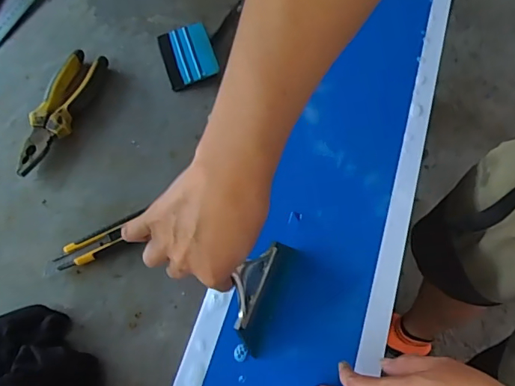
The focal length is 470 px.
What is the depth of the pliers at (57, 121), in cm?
60.6
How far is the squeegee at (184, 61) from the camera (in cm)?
65.9
